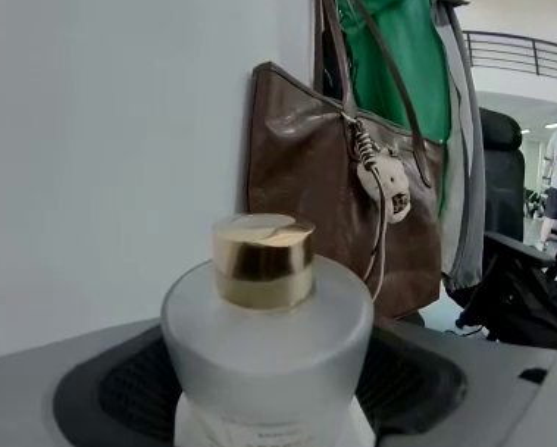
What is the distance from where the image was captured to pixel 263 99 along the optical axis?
195mm

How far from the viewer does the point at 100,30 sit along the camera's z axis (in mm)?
78

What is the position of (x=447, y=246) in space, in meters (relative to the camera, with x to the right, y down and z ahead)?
(0.332, 0.049, 0.383)

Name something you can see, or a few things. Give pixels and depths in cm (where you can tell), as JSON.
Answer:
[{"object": "frosted glass bottle", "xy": [265, 343]}, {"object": "brown bag", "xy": [324, 187], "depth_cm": 21.3}]

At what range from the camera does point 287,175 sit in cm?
21.1

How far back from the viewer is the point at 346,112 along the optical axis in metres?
0.221

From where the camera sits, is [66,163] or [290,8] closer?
[66,163]

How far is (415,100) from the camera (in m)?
0.348

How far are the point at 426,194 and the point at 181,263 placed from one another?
311 millimetres

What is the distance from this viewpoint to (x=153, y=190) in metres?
0.138

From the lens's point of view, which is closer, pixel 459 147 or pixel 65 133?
pixel 65 133

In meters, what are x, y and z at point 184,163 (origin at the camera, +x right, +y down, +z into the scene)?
(-0.072, -0.045, 0.157)

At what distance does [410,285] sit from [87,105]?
0.378 metres

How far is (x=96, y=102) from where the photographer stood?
0.301ft

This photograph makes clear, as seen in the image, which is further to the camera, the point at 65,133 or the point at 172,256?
the point at 172,256

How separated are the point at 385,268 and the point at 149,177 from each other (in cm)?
26.2

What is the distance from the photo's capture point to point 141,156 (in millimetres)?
125

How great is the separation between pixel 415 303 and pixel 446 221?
0.640ft
